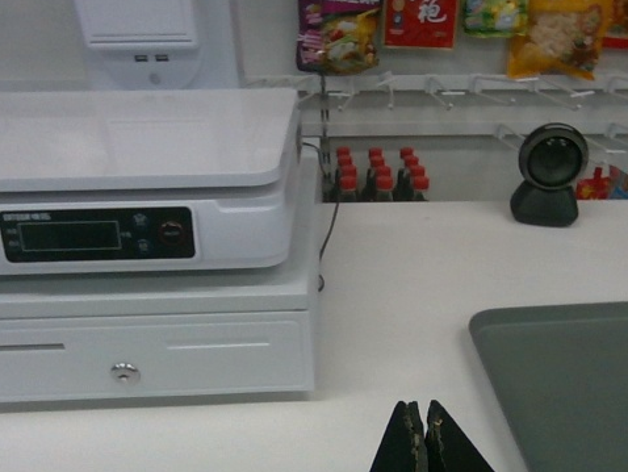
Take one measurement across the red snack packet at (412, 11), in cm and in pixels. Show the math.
Real size ≈ 13.7 cm
Endpoints: (385, 11), (456, 11)
Size in the image = 456 - 385 = 71 px
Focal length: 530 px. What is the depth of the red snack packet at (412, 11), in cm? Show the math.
Depth = focal length × real size / size in the image = 530 × 13.7 / 71 = 102.3 cm
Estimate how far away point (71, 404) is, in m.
0.434
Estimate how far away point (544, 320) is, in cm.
53.4
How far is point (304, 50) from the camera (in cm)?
104.8
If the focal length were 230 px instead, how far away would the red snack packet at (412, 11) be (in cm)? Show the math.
Depth = focal length × real size / size in the image = 230 × 13.7 / 71 = 44.4 cm
